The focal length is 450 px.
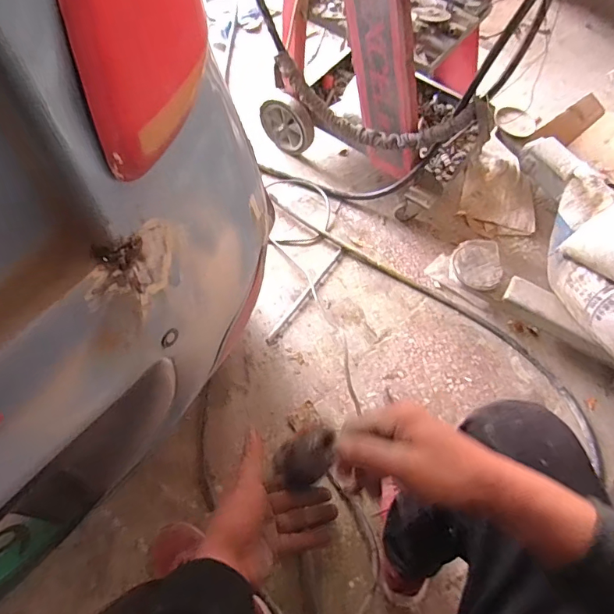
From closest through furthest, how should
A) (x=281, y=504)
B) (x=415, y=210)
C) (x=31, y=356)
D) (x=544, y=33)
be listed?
(x=31, y=356) → (x=281, y=504) → (x=415, y=210) → (x=544, y=33)

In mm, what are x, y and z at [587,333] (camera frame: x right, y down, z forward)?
(650, 61, 1057)

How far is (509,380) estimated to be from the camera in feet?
3.670

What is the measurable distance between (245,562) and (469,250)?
0.934m

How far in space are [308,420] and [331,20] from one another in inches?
38.02

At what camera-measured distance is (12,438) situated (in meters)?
0.430

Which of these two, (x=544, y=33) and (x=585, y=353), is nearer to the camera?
(x=585, y=353)

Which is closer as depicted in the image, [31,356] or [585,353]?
[31,356]

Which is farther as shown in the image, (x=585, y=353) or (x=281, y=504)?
(x=585, y=353)

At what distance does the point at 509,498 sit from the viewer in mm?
364

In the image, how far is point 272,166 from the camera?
1.405m

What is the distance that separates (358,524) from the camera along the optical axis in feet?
3.106

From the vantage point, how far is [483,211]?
135.0 centimetres

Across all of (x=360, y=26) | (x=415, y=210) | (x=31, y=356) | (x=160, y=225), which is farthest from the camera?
(x=415, y=210)

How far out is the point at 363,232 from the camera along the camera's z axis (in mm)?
1290

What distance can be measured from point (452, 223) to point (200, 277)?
3.347 ft

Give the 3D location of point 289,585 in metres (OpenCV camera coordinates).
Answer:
(-0.035, 0.534, 0.883)

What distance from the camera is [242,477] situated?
46.3cm

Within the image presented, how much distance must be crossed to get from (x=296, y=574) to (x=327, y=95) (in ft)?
4.169

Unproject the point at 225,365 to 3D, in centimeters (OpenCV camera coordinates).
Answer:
(-19.2, 13.6, 106.2)

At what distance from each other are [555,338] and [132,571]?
1085 millimetres

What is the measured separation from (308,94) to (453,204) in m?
0.529

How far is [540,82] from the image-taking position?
1770 millimetres
